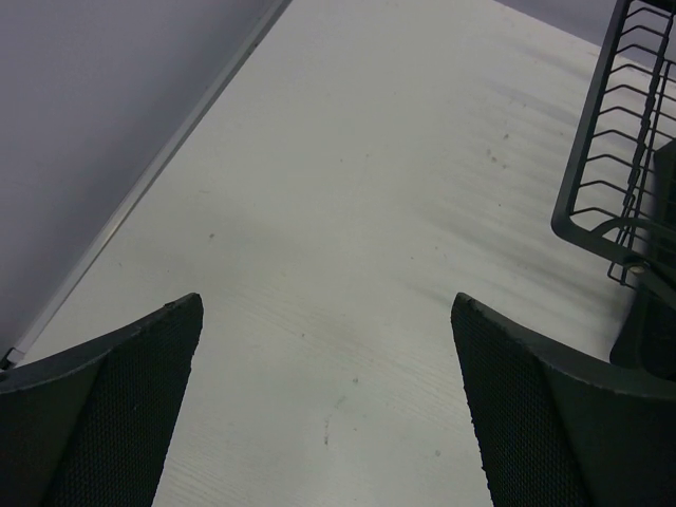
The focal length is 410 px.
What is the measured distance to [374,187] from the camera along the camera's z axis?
1.433 ft

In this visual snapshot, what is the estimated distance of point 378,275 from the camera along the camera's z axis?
40.4 cm

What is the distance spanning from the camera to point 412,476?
34.5 cm

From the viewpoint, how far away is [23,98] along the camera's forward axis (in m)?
0.299

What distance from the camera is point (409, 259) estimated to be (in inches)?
16.25

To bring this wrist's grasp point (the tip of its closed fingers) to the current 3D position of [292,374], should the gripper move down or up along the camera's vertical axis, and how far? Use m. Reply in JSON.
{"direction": "down", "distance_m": 0.080}

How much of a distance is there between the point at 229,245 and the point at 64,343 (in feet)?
0.542

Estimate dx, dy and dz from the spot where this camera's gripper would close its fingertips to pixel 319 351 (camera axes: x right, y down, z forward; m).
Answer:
(-0.015, 0.061, 0.226)

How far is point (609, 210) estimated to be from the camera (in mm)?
451

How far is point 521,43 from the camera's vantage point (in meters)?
0.526

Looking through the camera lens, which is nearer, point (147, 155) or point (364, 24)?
point (147, 155)

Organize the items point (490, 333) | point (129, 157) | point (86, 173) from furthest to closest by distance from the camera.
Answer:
1. point (129, 157)
2. point (86, 173)
3. point (490, 333)

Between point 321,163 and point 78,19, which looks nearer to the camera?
point 78,19

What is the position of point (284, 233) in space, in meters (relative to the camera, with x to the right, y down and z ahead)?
(-0.060, -0.023, 0.410)

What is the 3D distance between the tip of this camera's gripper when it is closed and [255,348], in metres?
0.240

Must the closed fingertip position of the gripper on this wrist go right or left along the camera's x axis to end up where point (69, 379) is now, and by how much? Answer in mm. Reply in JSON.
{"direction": "left", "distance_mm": 45}

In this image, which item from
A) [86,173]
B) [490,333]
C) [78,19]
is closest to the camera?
[490,333]

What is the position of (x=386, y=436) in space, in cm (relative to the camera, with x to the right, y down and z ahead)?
(3.6, 15.5, 35.4)

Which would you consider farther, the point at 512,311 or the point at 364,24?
the point at 364,24

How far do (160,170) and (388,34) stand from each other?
0.322 m

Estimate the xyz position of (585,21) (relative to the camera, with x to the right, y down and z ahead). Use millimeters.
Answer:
(315, -307, 532)

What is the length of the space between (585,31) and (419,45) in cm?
22.9

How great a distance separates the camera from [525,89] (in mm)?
501

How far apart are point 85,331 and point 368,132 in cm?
34.2

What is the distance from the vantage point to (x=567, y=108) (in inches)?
19.56

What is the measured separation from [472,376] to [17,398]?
0.113m

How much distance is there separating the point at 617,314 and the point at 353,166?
310 millimetres
